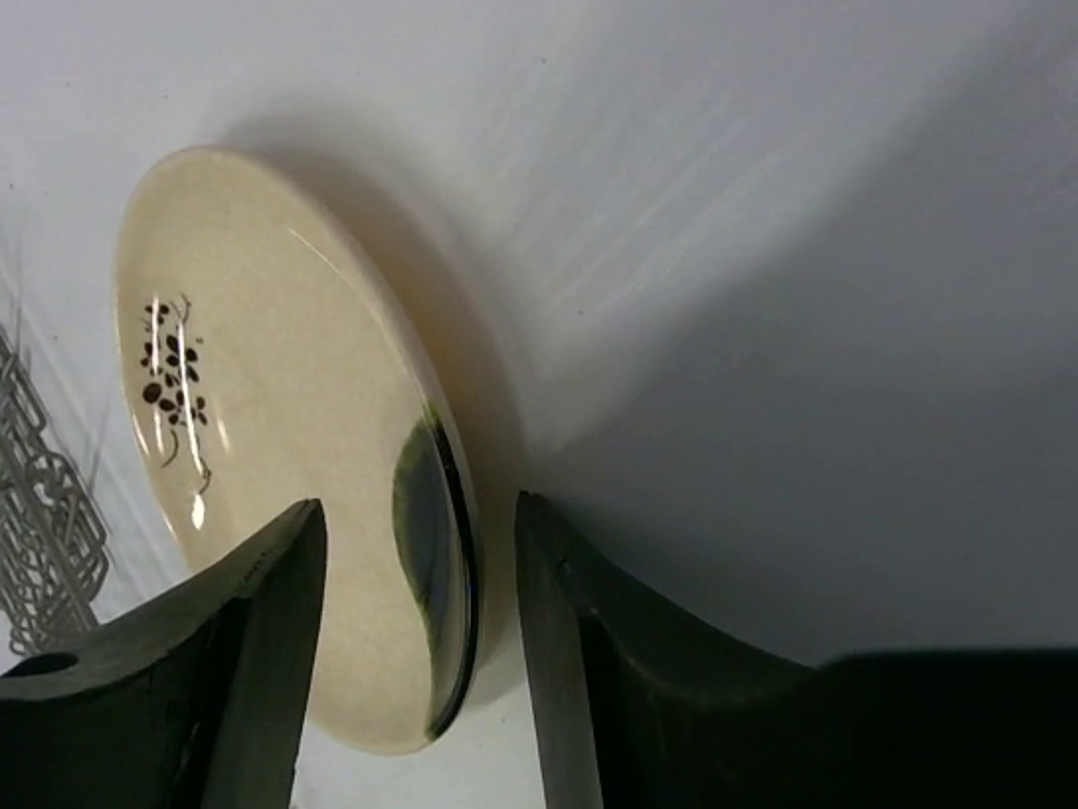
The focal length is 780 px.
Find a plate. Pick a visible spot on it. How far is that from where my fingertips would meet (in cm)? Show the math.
Where the fingertips would meet: pixel (421, 512), depth ≈ 14.9 cm
Plate: pixel (279, 384), depth ≈ 20.1 cm
Forward = object depth − fingertip depth = 20.1 − 14.9 = 5.2 cm
Right of the fingertips ≈ -3.8 cm
Down from the fingertips ≈ -2.6 cm
Total distance = √(forward² + right² + down²) = √(5.2² + (-3.8)² + (-2.6)²) = 6.9 cm
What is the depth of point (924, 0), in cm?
8.1
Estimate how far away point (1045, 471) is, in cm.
8.7
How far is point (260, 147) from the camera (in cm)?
17.5
